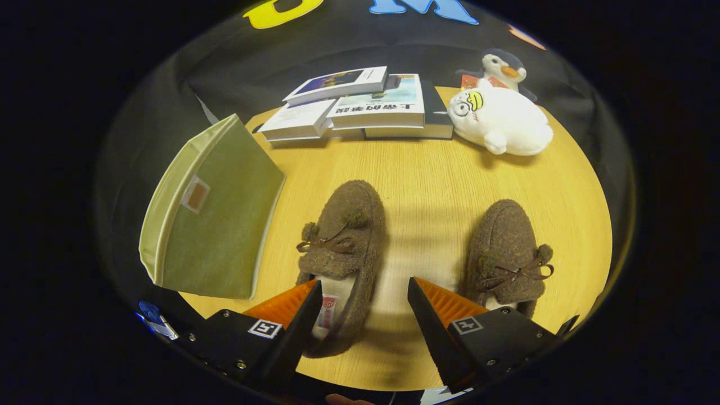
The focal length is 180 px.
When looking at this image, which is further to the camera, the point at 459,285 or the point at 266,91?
the point at 266,91

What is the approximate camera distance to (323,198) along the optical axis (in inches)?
11.34

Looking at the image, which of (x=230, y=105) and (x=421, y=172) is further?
(x=230, y=105)

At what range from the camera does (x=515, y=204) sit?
0.156 metres

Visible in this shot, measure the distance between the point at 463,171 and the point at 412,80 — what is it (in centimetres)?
26.6

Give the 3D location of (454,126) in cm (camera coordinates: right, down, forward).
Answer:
(14.5, -15.8, 25.4)

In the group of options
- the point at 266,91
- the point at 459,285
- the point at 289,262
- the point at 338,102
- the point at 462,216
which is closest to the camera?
the point at 459,285

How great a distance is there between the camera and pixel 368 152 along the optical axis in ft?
1.023

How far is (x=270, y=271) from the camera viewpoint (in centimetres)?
24.9

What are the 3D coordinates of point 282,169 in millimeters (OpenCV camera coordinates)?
(-178, -97, 352)

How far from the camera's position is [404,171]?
0.275 metres

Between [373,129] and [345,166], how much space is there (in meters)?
0.088

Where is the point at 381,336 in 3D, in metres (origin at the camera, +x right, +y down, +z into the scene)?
(0.018, 0.176, 0.173)

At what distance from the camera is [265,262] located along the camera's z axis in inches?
10.19

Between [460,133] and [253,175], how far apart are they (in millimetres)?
337

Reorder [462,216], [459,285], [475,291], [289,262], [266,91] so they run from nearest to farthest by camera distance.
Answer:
[475,291] < [459,285] < [462,216] < [289,262] < [266,91]

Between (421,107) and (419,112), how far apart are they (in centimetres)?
2.0

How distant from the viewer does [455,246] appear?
0.675 ft

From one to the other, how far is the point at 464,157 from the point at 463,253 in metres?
0.176

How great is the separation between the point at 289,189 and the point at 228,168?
0.137m

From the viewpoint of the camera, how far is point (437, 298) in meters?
0.102

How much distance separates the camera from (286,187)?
1.056 ft
